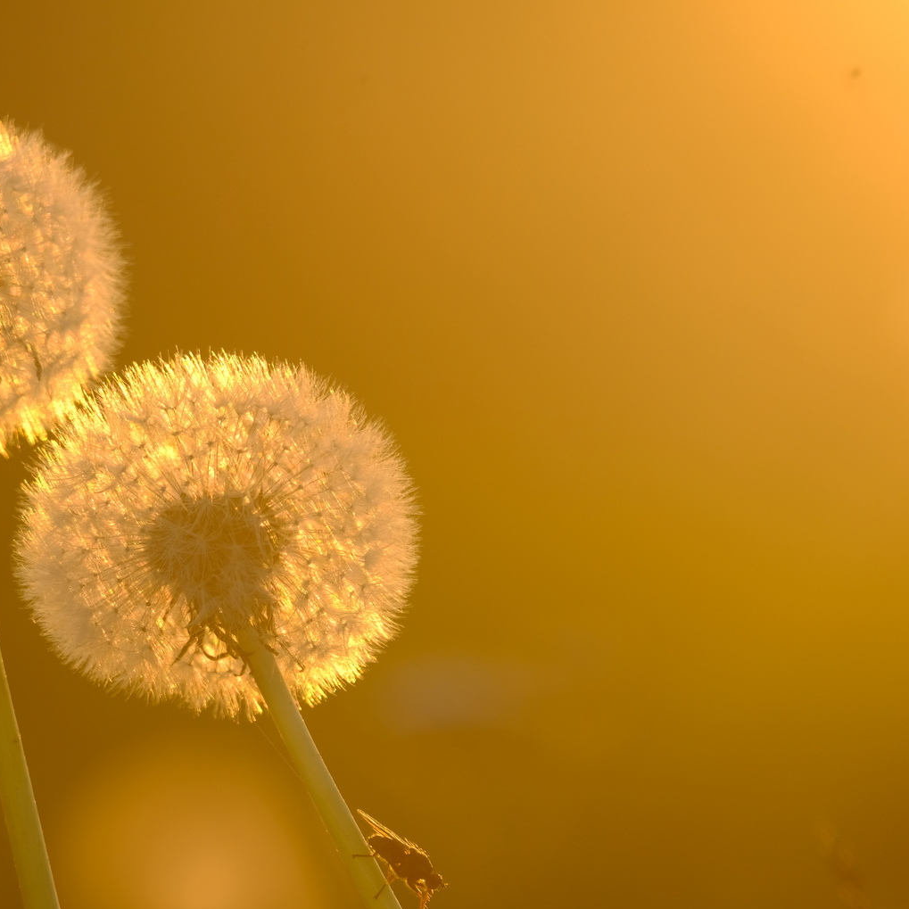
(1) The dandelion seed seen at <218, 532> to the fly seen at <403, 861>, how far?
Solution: roughly 1.5 inches
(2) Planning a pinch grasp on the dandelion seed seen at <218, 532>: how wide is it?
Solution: roughly 1.7 inches
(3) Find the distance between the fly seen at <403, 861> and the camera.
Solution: roughly 4.8 inches
